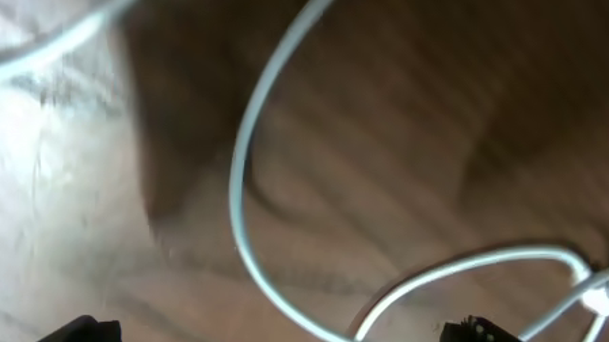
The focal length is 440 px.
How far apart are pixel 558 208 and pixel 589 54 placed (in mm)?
47

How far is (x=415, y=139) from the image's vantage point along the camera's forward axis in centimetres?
11.0

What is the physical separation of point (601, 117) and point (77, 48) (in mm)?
125

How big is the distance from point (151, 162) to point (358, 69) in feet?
0.169

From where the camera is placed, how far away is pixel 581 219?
13.8 cm

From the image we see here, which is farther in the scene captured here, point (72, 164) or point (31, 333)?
point (31, 333)

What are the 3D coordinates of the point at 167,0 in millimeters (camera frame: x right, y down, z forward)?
(-26, -32, 83)

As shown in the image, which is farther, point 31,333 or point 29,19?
point 31,333

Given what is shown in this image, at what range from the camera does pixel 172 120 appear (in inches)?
3.78

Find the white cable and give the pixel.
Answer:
[239,201]

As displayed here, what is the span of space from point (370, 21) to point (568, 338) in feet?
0.509

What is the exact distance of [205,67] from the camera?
0.300 feet

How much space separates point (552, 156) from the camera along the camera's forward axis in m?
0.122

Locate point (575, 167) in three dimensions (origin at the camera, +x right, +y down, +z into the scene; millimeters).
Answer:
(75, -1, 125)

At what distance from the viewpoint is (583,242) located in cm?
14.4

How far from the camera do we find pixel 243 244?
118mm

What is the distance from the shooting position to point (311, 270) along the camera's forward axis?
0.129m

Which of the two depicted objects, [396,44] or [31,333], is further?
[31,333]
